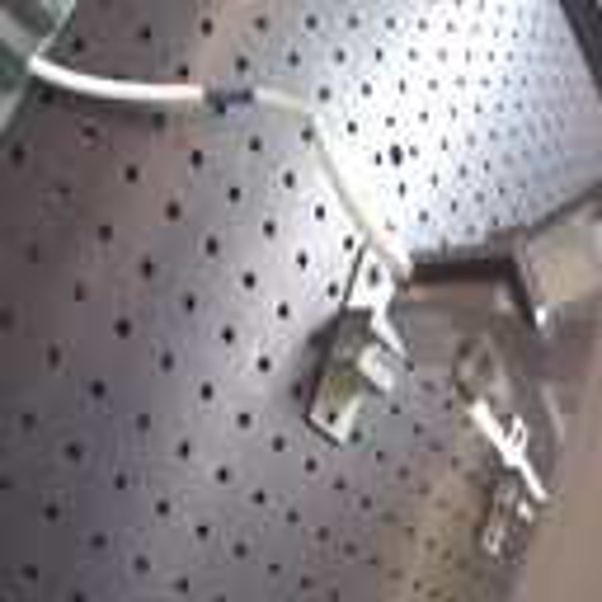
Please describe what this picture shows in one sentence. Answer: The picture shows a metallic surface covered with a grid of holes, on which small metal brackets are mounted, with a white cable bearing a blue band running across it.
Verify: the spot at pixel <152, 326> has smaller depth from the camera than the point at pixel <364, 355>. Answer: yes
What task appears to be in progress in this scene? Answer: Possibly cable handling or routing
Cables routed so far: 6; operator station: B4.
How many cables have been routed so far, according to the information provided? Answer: 6 cables
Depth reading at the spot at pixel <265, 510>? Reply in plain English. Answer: The camera depth at the spot at pixel <265, 510> is 262 mm.
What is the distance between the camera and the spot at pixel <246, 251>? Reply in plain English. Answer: From the lens, the spot at pixel <246, 251> is about 255 mm away.
